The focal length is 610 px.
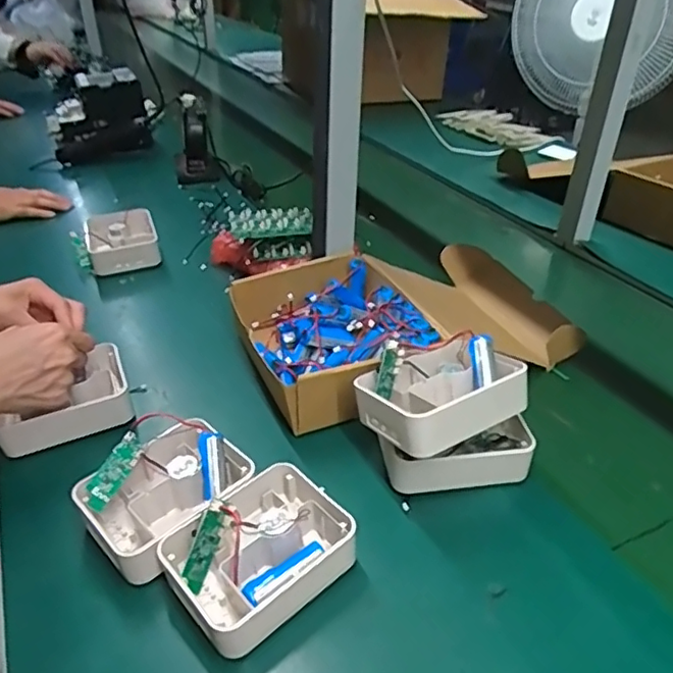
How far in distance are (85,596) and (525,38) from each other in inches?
57.86

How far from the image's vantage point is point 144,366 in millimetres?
726

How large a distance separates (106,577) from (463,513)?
297mm

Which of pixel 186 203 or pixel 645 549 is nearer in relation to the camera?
pixel 645 549

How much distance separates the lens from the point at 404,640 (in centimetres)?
43.1

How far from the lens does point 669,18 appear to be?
1235 mm

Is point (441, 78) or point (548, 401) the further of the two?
point (441, 78)

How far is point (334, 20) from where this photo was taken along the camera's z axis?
61.6 cm

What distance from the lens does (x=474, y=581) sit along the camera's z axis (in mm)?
468

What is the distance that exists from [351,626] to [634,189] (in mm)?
862

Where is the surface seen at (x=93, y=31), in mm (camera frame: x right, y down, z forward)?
(-873, -1096, 2189)

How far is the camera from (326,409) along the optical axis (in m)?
0.593

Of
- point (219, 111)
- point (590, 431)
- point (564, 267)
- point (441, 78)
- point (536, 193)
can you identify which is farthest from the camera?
point (219, 111)

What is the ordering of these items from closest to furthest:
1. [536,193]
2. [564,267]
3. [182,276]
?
[182,276]
[564,267]
[536,193]

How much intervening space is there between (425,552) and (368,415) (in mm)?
120

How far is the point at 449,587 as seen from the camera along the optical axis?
0.463 meters

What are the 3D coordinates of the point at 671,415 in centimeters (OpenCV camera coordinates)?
(36.9, 8.7, 67.2)

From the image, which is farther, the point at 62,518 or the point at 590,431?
the point at 590,431

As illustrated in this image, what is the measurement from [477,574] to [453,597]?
0.029 meters

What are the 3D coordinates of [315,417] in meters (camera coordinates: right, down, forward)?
(-0.020, 0.079, 0.595)

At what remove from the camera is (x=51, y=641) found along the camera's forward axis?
0.445m

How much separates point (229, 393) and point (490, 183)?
2.542ft

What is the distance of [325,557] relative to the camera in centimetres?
44.5
